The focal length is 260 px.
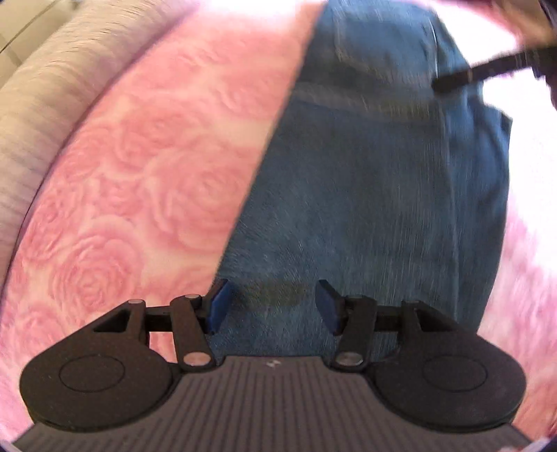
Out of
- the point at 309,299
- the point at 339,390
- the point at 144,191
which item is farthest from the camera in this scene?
the point at 144,191

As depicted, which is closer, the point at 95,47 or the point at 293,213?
the point at 293,213

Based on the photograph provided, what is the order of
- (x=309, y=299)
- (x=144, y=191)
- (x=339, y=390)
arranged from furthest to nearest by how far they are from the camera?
(x=144, y=191)
(x=309, y=299)
(x=339, y=390)

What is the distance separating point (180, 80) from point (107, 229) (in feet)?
0.715

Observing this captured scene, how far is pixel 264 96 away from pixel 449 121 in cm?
20.4

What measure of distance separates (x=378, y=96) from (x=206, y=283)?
24.8 centimetres

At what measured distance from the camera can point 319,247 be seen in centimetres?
18.0

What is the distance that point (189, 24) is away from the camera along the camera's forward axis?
0.378 metres

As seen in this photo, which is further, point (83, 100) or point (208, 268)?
point (83, 100)

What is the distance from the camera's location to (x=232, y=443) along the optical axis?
3.6 cm

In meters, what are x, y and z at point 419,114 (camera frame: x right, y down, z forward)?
(0.149, -0.118, 0.221)

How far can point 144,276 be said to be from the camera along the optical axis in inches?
7.95

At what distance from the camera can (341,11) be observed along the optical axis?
327 mm

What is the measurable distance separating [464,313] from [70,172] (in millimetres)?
465

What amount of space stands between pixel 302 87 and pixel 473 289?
260 mm

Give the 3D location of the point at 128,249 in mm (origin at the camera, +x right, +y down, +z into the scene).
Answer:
(-136, 20, 214)

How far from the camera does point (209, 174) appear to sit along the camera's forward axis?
0.753ft

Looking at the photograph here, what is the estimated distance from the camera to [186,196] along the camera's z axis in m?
0.224

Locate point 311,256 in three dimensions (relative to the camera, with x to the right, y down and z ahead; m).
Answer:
(0.024, 0.020, 0.177)

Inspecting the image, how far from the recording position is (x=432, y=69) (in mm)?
248

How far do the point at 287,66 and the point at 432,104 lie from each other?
0.582 feet

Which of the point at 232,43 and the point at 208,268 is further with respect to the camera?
the point at 232,43

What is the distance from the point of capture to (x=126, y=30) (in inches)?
11.80
